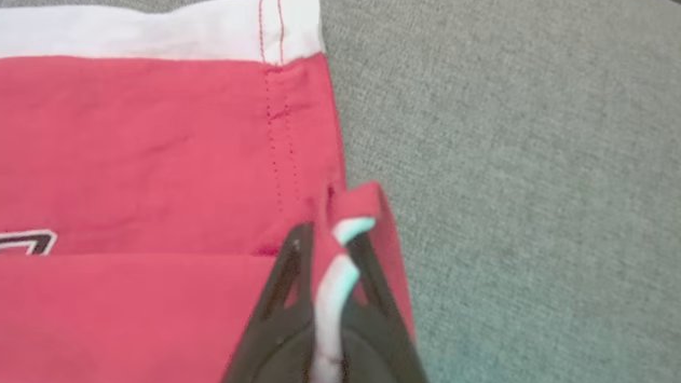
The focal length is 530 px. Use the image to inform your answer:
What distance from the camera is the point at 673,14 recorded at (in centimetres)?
19.3

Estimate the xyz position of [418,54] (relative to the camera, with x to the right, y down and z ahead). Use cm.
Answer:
(2.4, -4.2, 16.5)

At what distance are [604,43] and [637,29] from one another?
1.6cm

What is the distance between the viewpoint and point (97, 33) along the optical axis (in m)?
0.15

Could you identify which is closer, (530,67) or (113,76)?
(113,76)

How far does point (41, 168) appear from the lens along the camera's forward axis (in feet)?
0.43

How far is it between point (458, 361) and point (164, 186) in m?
0.09

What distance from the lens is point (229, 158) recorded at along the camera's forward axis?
0.14 metres

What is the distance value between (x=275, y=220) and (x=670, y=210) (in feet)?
0.38

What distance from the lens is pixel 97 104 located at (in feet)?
0.46

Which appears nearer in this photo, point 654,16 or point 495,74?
point 495,74

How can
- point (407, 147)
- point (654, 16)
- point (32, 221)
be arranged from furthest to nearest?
point (654, 16), point (407, 147), point (32, 221)

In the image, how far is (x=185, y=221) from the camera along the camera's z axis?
129 mm

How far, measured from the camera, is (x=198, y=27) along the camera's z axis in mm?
154

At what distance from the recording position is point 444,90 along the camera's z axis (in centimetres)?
16.2

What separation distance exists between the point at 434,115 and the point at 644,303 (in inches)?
3.06

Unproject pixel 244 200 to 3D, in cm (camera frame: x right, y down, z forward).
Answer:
(-2.4, 0.2, 13.3)

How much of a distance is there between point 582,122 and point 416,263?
0.07 m

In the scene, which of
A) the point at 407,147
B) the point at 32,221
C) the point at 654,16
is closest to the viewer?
the point at 32,221

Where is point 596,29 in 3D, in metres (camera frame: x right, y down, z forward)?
(0.086, -0.055, 0.182)

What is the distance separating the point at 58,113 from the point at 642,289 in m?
0.17

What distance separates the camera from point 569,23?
7.14 inches
